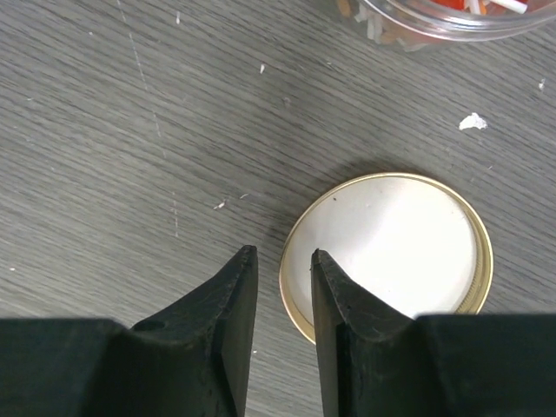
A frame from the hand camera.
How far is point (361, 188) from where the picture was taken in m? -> ~0.148 m.
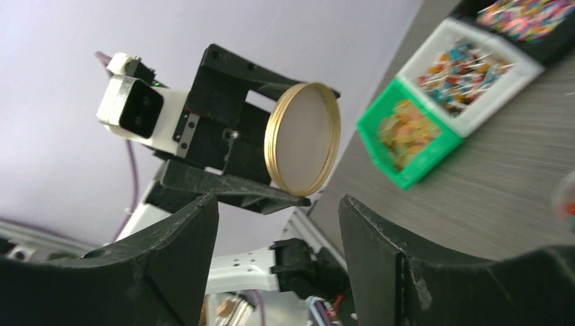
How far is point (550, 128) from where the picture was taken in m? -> ~0.359 m.
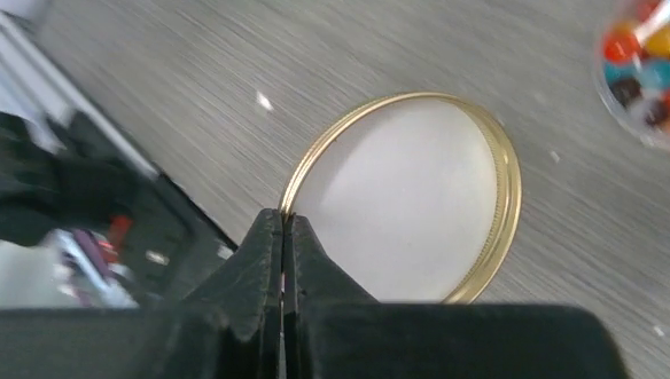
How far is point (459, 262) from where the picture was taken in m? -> ~0.172 m.
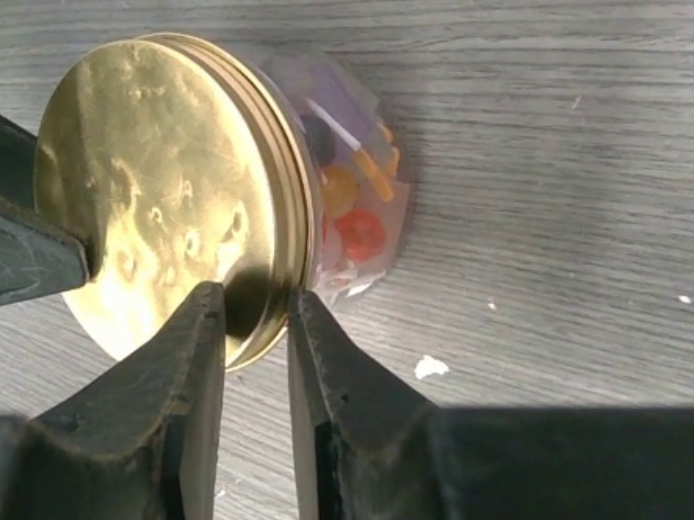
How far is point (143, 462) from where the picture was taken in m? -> ~0.054 m.
